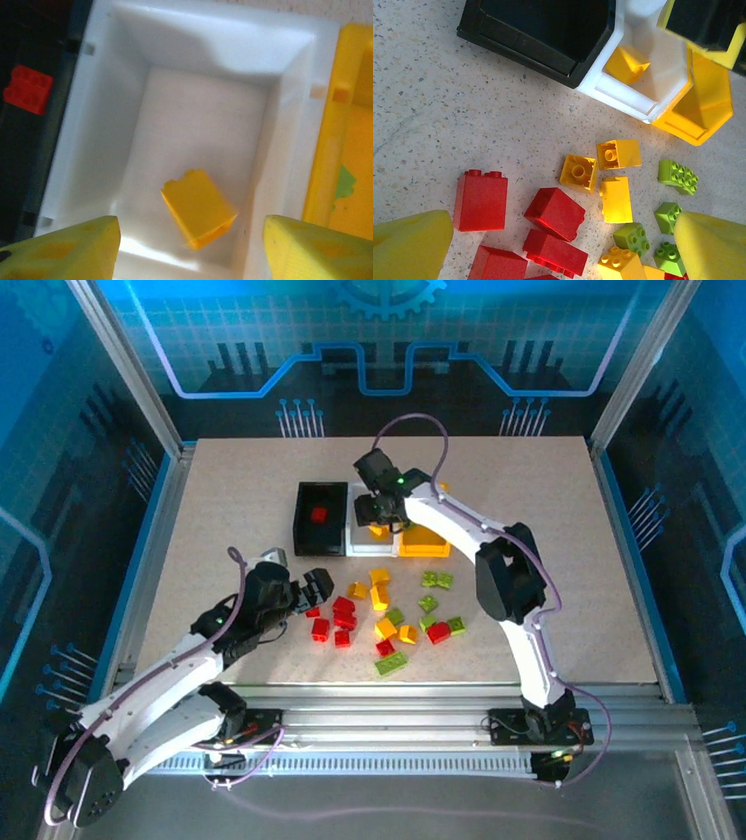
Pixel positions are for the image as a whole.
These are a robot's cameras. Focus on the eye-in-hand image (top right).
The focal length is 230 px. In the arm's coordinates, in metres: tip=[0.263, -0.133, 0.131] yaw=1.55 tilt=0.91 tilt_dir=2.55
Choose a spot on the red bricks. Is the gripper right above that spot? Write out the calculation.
Red bricks: pixel (554, 213)
Spot straight below the gripper: (493, 211)
Error right in the picture: about 0.052 m
Error up in the picture: about -0.002 m
Picture right, in the arm's axes = (cos(yaw), sin(yaw)) = (cos(1.55), sin(1.55)) = (0.021, 1.000)
Picture up, in the arm's axes = (-sin(yaw), cos(yaw)) = (-1.000, 0.021)
Move = error right * picture right + error up * picture up = 0.052 * (0.021, 1.000) + (-0.002) * (-1.000, 0.021) = (0.003, 0.052) m
New position = tip + move = (0.263, -0.133) + (0.003, 0.052) = (0.266, -0.081) m
Length of the move = sqrt(0.003^2 + 0.052^2) = 0.052 m
Lined up (within 0.02 m)? 0.052 >= 0.02, so no
